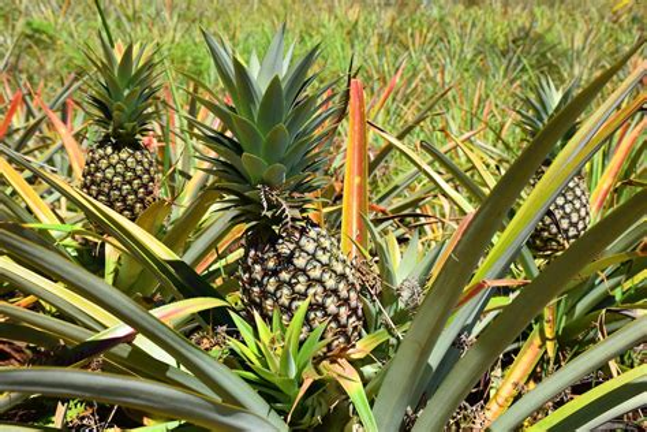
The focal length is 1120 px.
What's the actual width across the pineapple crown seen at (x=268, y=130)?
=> 14.4 cm
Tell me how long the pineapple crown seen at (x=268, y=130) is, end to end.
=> 20.5 cm
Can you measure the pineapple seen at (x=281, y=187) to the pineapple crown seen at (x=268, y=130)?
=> 6.1 cm
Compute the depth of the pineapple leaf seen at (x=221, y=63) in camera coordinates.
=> 115.5 cm
